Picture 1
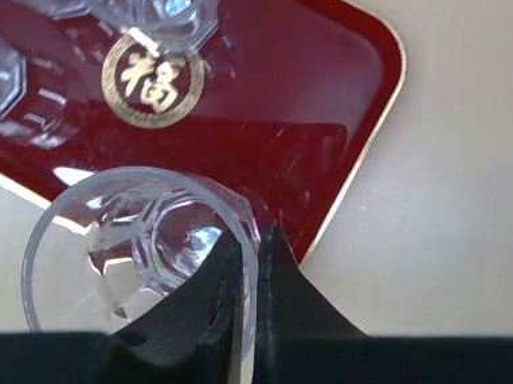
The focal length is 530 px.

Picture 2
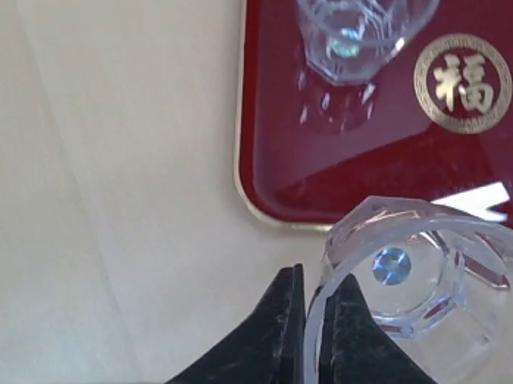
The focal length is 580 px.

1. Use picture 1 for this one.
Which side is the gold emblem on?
left
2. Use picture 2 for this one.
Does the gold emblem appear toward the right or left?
right
